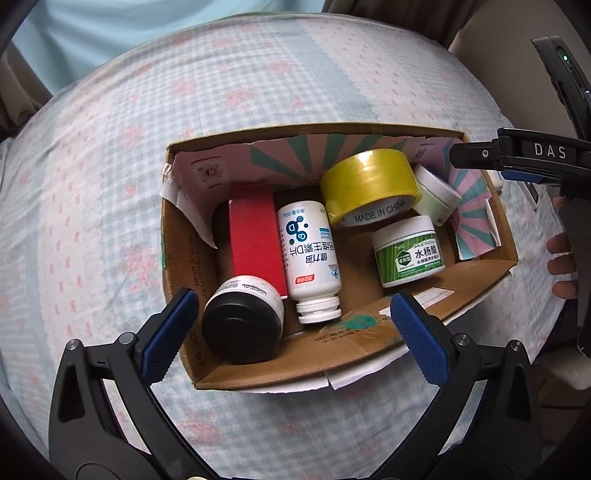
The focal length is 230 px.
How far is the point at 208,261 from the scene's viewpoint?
0.196 meters

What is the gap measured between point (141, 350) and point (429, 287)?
24.3cm

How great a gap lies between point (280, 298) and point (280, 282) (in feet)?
0.051

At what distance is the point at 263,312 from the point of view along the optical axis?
5.36 inches

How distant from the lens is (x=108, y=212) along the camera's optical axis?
0.742 feet

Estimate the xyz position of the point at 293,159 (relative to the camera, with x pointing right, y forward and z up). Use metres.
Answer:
(-0.002, 0.204, 0.063)

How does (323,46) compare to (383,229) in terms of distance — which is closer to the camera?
(383,229)

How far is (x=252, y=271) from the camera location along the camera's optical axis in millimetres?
188

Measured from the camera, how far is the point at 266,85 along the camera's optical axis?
1.035ft

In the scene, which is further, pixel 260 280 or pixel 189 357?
pixel 260 280

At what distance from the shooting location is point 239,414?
17.6 cm

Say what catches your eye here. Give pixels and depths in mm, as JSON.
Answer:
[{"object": "red box", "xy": [255, 236], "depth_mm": 197}, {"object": "white lid", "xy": [436, 194], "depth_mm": 219}, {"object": "white bottle", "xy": [310, 251], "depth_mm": 194}, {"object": "black-lidded jar", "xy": [242, 329], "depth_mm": 132}, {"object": "cardboard box", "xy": [477, 290], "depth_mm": 149}, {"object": "yellow tape roll", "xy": [369, 187], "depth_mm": 179}]

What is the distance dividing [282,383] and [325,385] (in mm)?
29

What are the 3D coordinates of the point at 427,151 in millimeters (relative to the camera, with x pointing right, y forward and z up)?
(158, 228, 91)

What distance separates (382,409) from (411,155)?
301 mm

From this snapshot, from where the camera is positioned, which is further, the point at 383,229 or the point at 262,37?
the point at 262,37

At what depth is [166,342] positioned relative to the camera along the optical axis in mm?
77

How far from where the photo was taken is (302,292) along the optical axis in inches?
7.39
